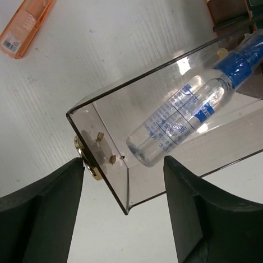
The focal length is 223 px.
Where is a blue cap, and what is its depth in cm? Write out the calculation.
Pixel: (235, 68)
Opposite edges: (239, 46), (257, 65)
Size in the image = sqrt((257 - 239)^2 + (65 - 46)^2) = 26 px
True size ≈ 1.9 cm
Distance from the camera = focal length * true size / size in the image = 223 * 1.9 / 26 = 16.3 cm
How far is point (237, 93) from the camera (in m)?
0.27
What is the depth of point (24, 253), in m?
0.07
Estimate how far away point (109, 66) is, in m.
0.25
